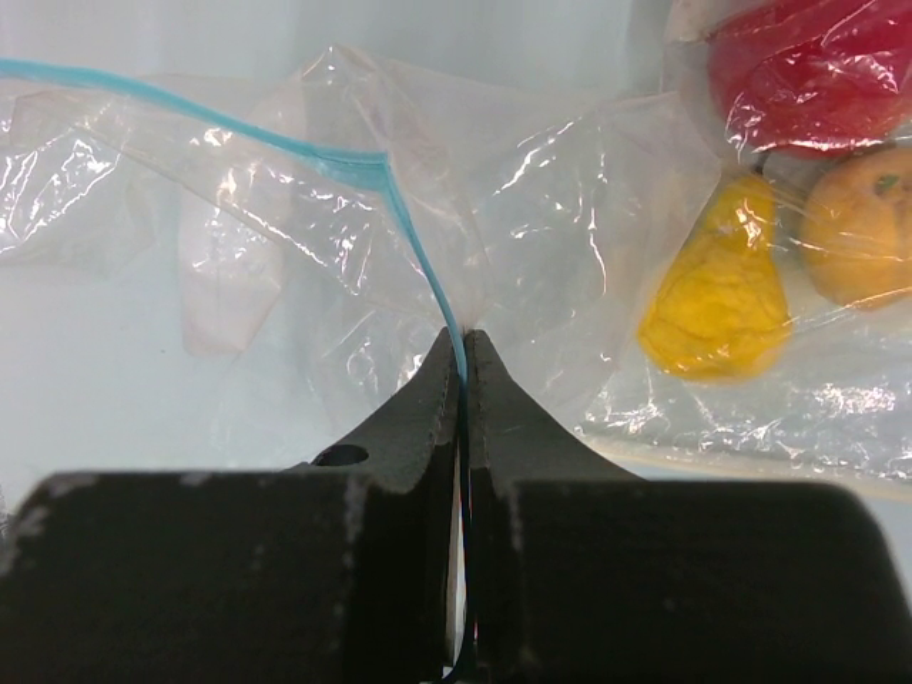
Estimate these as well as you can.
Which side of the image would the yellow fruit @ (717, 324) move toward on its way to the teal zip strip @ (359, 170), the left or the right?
left
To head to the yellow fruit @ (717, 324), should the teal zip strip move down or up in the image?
down
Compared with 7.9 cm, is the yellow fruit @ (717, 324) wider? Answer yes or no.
no
